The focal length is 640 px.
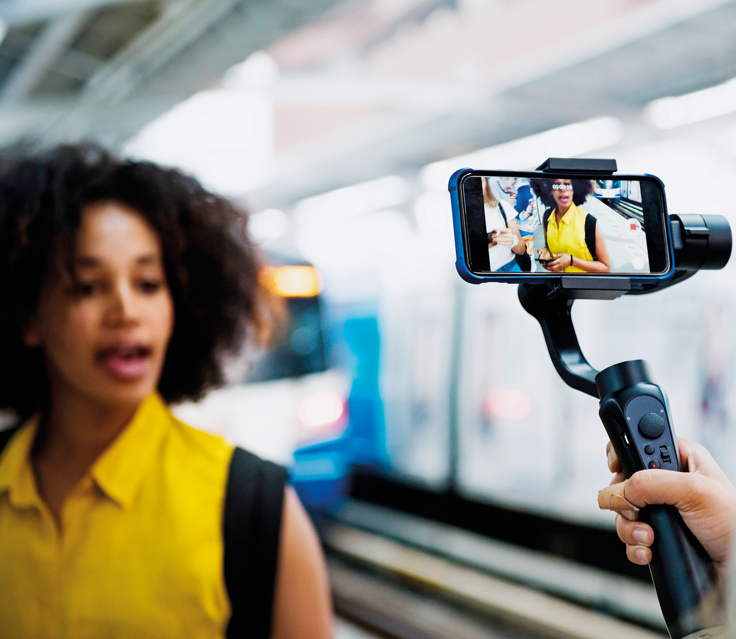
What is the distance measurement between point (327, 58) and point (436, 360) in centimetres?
284

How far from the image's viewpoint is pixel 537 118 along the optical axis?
16.6 ft

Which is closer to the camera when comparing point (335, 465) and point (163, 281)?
point (163, 281)

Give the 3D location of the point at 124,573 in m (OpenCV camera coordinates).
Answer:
(-0.40, 0.41, 1.05)

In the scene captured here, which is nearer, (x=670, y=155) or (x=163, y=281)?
(x=163, y=281)

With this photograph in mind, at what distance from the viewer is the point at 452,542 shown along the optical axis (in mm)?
4504

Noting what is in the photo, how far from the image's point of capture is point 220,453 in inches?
45.0

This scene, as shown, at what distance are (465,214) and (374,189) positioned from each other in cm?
704

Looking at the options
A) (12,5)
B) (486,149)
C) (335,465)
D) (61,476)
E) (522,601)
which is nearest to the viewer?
(61,476)

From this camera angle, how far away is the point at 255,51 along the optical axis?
3.55 metres

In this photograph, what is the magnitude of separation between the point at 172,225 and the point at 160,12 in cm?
282

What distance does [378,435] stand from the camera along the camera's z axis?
5773 millimetres

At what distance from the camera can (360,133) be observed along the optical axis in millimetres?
5980

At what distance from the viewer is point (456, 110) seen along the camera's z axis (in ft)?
16.5

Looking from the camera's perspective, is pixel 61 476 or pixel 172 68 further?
pixel 172 68

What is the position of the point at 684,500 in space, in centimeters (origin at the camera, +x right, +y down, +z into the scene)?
(30, 17, 61)

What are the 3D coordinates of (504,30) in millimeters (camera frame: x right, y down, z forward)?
(1393, -2958, 6570)

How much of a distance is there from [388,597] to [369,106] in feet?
12.2

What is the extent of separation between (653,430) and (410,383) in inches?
196

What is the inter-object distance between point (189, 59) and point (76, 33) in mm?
700

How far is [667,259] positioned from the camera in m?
0.67

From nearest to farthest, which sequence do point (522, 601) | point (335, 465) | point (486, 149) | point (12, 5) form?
point (12, 5)
point (522, 601)
point (335, 465)
point (486, 149)

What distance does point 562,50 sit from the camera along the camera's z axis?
14.0ft
